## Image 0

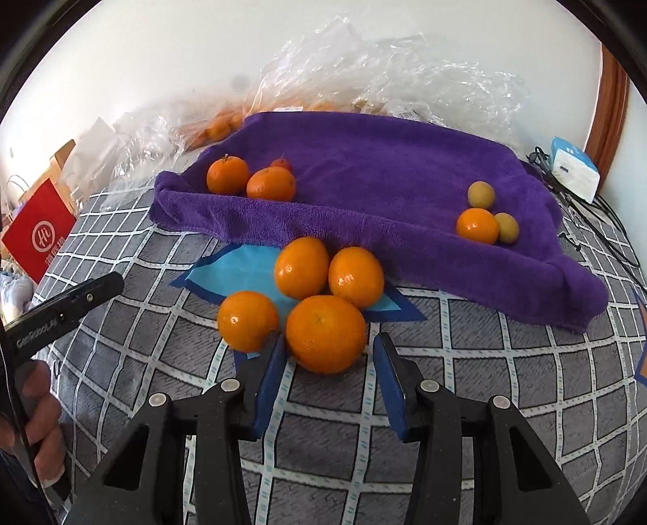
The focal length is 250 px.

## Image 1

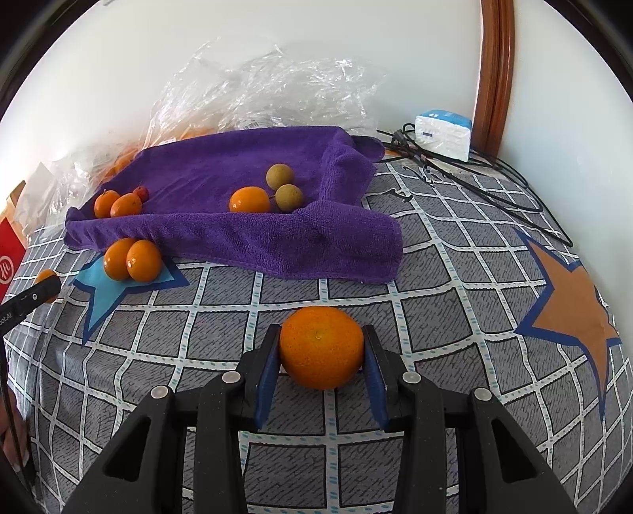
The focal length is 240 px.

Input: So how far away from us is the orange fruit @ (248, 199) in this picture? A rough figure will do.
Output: 7 inches
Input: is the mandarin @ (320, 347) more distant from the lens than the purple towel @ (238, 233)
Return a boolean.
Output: false
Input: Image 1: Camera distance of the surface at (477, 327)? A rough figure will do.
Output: 4 inches
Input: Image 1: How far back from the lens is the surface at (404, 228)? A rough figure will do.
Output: 7 inches
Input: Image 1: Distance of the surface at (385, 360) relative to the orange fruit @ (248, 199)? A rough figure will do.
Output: 6 inches
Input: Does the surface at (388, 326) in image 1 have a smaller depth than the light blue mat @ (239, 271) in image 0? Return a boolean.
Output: true
